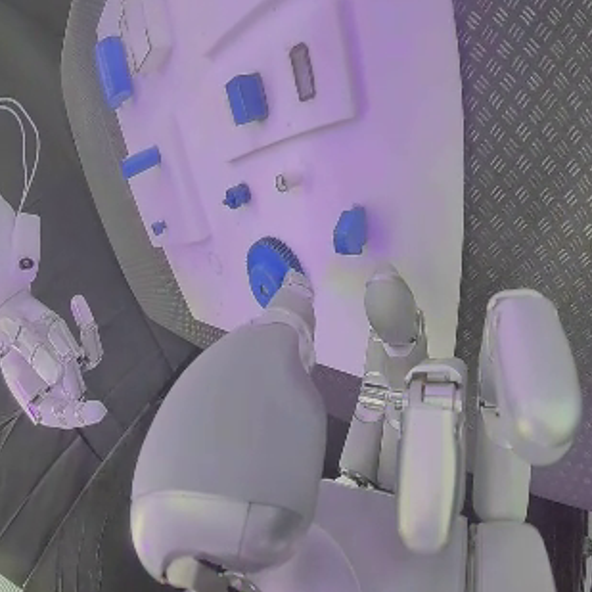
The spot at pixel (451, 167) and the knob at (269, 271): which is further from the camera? knob at (269, 271)
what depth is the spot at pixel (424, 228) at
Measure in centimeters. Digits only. 12.7
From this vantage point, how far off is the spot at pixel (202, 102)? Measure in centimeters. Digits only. 18.4
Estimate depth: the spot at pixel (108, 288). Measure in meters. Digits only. 0.984
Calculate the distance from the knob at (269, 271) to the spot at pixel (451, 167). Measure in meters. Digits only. 0.135
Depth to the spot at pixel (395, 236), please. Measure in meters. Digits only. 0.140
